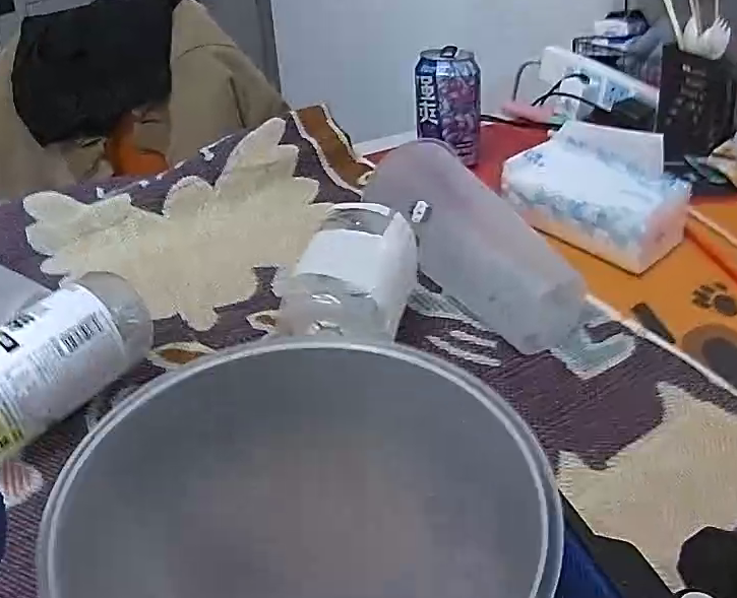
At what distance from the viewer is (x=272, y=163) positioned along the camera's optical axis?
569mm

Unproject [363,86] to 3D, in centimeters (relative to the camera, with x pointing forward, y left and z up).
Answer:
(156.0, 0.1, 54.8)

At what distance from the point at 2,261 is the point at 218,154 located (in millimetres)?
219

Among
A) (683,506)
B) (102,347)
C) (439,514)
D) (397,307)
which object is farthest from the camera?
(397,307)

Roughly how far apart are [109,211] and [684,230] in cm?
50.6

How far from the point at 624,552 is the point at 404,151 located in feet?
1.184

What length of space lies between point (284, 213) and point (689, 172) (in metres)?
0.446

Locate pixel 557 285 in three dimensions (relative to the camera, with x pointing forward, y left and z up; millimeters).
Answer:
(340, -106, 7)

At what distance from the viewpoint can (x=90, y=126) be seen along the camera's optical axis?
92.8cm

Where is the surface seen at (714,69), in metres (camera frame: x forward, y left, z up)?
(0.597, -0.403, 0.253)

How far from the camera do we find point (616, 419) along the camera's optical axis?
0.318m

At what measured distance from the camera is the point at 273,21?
1.799 meters

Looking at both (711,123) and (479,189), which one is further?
(711,123)

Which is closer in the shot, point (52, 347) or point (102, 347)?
point (52, 347)

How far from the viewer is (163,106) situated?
922mm

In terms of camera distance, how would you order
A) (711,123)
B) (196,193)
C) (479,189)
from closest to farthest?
(479,189)
(196,193)
(711,123)

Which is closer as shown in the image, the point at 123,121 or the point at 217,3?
the point at 123,121

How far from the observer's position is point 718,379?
0.332 m

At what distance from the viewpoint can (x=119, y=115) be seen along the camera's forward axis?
926mm

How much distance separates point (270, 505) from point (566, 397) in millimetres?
238

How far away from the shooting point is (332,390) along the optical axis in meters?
0.134

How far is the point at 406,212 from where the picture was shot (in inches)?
15.67

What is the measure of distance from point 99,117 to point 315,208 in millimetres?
583
